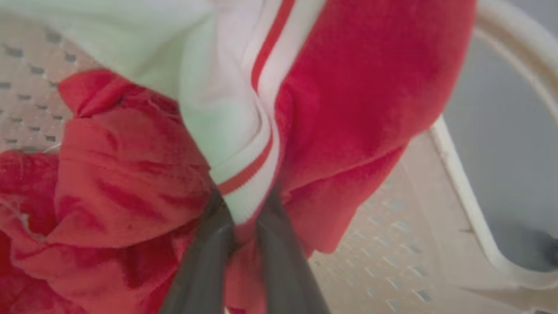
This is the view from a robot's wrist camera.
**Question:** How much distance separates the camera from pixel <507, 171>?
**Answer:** 34.9 cm

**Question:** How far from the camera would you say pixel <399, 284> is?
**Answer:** 15.6 cm

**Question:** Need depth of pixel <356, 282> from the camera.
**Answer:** 18.4 cm

